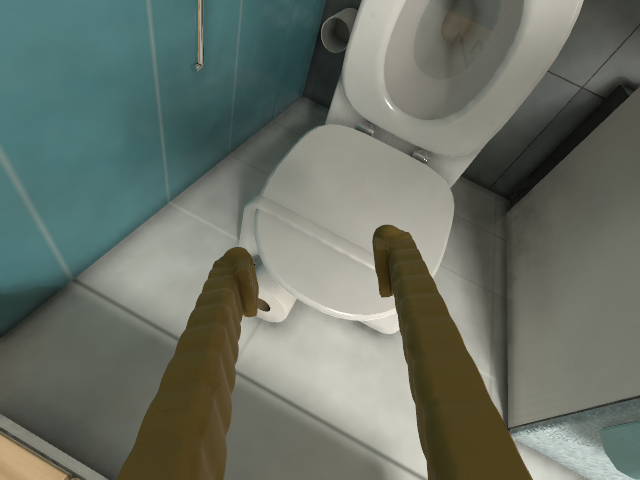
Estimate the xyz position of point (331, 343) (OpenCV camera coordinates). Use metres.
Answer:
(0.023, 0.210, 0.651)

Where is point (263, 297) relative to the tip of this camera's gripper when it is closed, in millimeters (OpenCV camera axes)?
(-98, 86, 346)

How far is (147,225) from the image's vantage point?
0.701 metres

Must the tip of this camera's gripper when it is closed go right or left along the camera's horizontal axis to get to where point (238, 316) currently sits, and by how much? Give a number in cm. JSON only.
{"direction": "left", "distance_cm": 4.1}

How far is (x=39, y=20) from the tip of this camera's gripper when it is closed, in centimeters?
40.8

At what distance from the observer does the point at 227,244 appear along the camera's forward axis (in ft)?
2.391

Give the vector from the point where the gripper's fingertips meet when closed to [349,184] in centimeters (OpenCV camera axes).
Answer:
(6.5, -13.2, 42.9)

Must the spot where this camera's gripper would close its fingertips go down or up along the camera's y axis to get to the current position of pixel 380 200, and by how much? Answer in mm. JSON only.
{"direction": "up", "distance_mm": 99}

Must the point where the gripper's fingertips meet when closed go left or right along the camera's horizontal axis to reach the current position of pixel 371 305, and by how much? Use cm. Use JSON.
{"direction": "right", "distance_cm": 8.8}

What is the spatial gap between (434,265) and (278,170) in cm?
35.2

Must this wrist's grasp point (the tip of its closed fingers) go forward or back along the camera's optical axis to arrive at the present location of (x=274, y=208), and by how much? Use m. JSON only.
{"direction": "forward", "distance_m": 0.347}

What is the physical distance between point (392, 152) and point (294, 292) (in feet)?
1.416

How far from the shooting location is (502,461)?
0.208ft

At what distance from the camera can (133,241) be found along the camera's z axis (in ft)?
2.192

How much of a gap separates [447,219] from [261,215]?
15.20 inches

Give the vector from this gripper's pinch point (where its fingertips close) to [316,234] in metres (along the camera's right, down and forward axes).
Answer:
(-0.002, -0.027, 0.337)

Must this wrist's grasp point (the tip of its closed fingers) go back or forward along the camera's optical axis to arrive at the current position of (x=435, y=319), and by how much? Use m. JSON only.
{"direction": "back", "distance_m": 0.117}

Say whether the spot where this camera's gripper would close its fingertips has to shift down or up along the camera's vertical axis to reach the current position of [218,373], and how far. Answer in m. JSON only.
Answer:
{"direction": "down", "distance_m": 0.029}

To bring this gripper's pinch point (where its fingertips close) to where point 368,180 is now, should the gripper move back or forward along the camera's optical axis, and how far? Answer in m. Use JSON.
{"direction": "forward", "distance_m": 0.449}

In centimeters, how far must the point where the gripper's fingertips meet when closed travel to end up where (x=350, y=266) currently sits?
32.9
